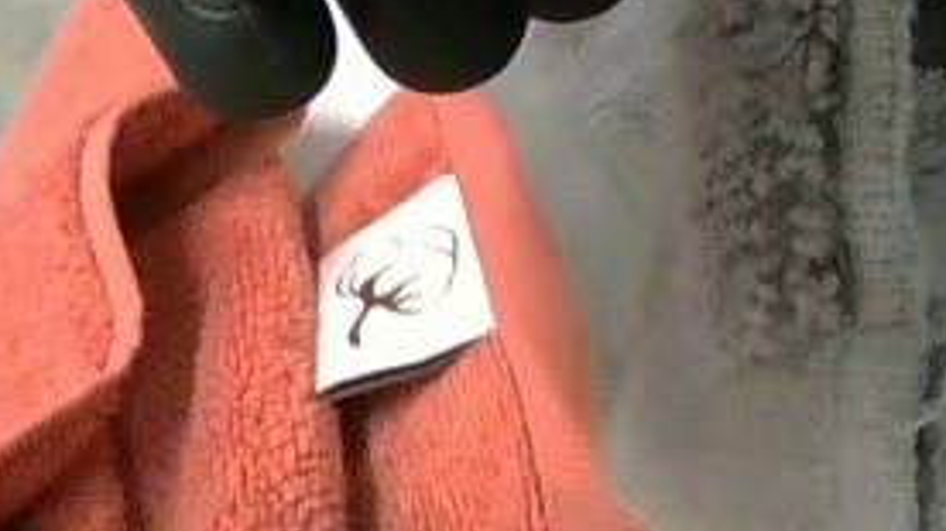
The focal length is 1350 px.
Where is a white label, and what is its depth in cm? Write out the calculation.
Pixel: (402, 286)
Edge pixels: (320, 308), (477, 260)
Apparent size = sqrt((477 - 320)^2 + (308 - 260)^2) = 164 px
True size ≈ 3.2 cm
Distance = focal length * true size / apparent size = 1350 * 3.2 / 164 = 26.3 cm
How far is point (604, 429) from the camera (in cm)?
19.8
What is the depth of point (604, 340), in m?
0.214
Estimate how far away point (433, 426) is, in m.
0.228
